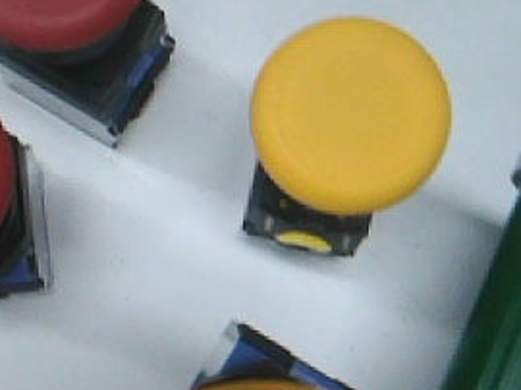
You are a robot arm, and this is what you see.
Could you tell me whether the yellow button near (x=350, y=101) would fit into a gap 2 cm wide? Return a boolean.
False

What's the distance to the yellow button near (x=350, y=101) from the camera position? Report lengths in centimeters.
17.7

